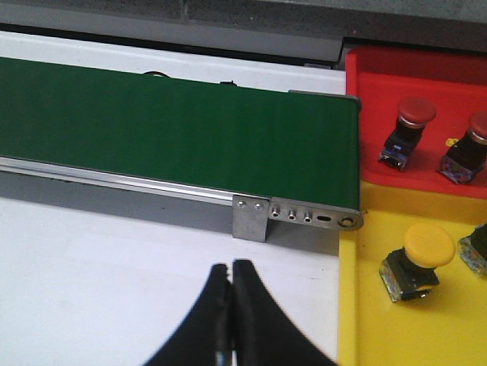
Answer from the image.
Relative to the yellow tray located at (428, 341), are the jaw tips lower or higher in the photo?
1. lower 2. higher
2. higher
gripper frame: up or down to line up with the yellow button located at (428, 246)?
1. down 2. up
1. down
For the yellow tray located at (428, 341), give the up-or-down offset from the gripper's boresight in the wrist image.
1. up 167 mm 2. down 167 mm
2. down 167 mm
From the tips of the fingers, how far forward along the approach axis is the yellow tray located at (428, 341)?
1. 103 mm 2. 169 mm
2. 169 mm
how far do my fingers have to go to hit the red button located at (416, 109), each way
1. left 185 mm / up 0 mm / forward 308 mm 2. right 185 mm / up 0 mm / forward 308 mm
2. right 185 mm / up 0 mm / forward 308 mm
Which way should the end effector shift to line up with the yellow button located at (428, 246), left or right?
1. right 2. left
1. right
